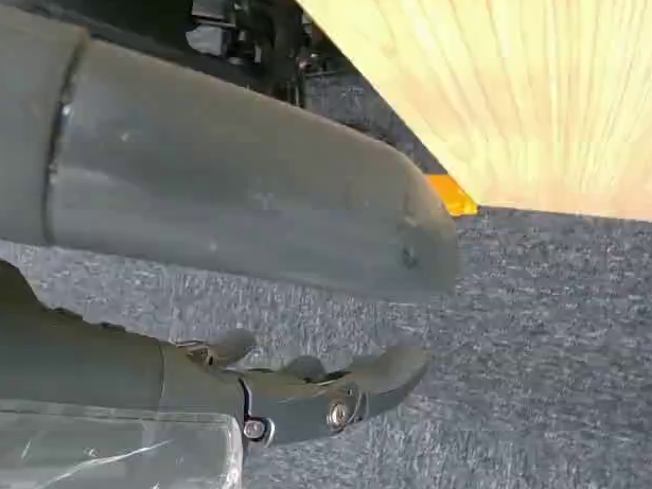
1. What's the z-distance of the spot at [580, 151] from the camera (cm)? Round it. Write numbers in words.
Thirty-eight centimetres
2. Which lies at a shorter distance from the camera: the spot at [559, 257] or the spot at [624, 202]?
The spot at [624, 202]
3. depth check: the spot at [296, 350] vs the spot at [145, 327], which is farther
The spot at [145, 327]
